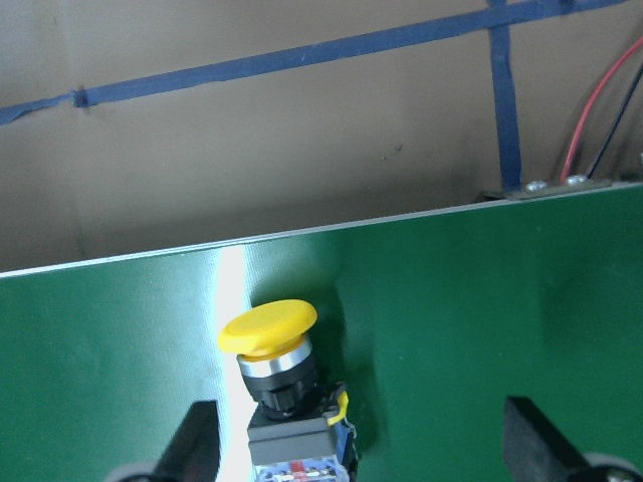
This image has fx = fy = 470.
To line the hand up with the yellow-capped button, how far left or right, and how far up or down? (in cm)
left by 3.2, up by 2.3
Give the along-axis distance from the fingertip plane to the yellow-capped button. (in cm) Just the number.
1.4
